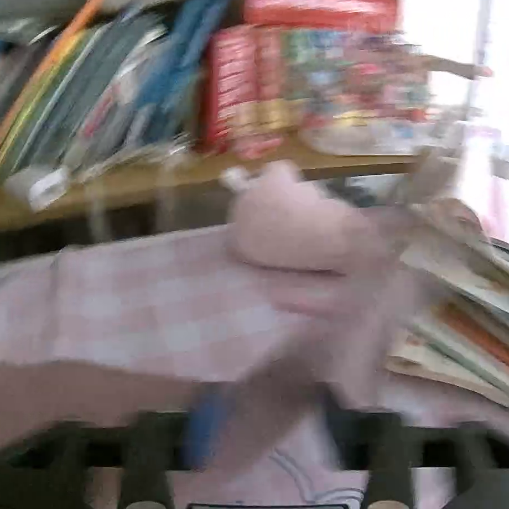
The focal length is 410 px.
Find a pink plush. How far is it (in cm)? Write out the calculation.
Location: (284, 223)
Endpoints: (242, 193), (347, 268)
Size in pixels = √((347 − 242)² + (268 − 193)²) = 129 px
True size ≈ 10.2 cm
Distance = focal length × true size ÷ size in pixels = 410 × 10.2 ÷ 129 = 32.4 cm
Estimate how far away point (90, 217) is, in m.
0.371
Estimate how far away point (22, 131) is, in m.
0.348
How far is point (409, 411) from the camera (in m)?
0.222
